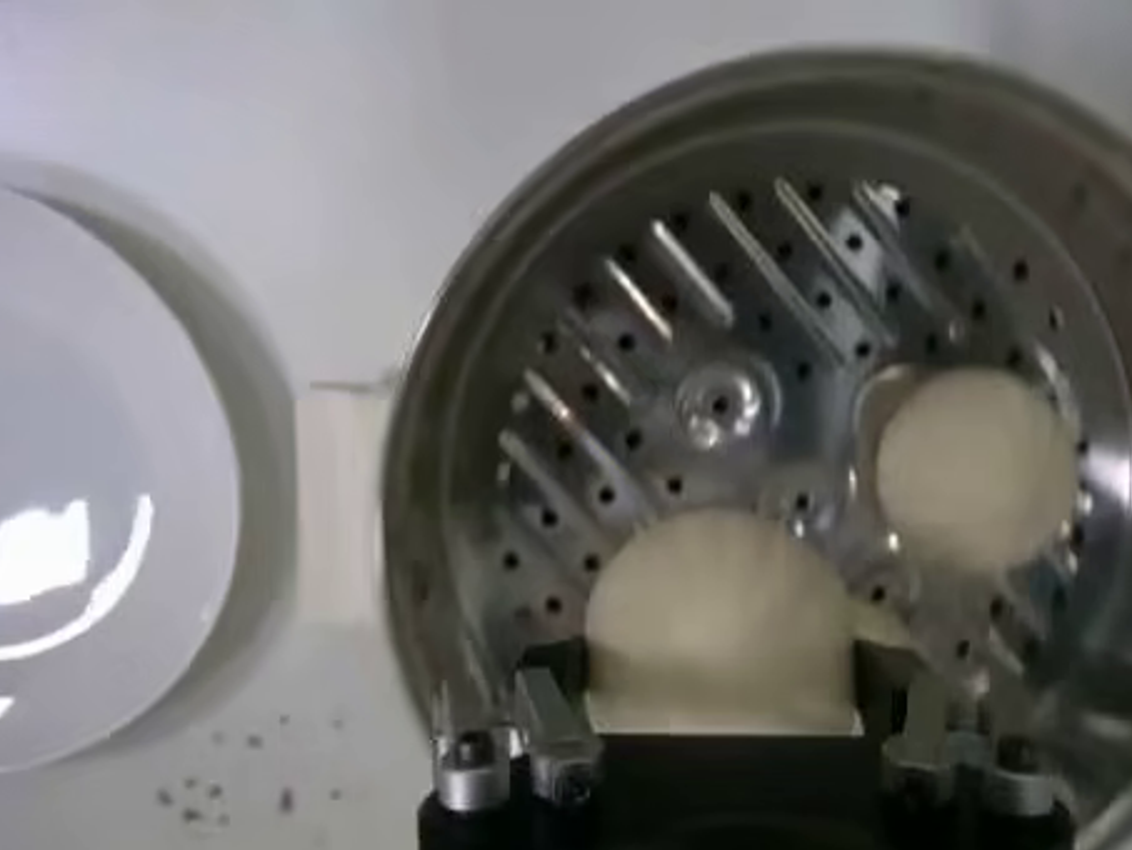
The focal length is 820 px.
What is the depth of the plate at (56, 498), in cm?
44.8
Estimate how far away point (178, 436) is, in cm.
43.5
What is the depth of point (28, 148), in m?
0.42
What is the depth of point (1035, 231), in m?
0.32
